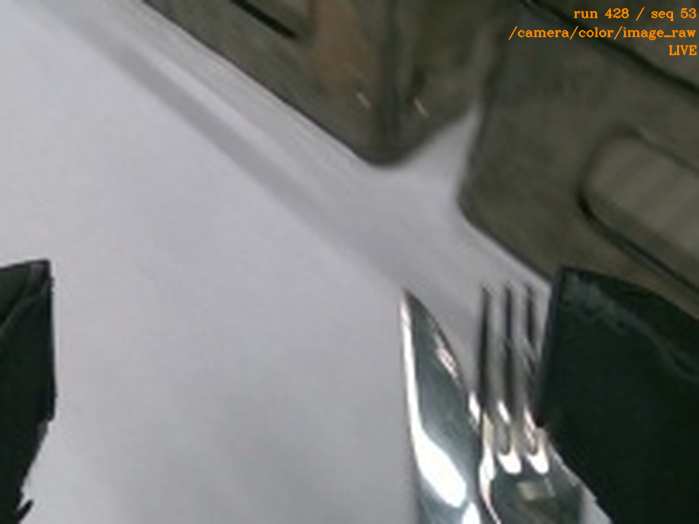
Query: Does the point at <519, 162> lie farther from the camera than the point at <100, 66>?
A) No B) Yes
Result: A
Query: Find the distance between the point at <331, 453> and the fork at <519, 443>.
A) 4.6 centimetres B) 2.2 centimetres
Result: A
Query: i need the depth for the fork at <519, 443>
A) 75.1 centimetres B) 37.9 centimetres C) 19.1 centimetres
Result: C
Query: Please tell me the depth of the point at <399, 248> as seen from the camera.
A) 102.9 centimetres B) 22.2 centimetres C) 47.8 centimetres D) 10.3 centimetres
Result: B
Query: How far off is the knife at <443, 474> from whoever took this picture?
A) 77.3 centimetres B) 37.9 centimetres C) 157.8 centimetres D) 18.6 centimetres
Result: D
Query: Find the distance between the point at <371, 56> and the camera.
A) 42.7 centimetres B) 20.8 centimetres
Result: B
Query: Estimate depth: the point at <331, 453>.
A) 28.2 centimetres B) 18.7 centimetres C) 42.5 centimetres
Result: B
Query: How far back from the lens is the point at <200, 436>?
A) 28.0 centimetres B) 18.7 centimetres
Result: B
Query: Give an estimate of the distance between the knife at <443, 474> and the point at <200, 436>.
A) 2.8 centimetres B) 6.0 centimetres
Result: B
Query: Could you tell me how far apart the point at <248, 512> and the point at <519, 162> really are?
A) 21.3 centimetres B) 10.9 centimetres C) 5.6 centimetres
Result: B
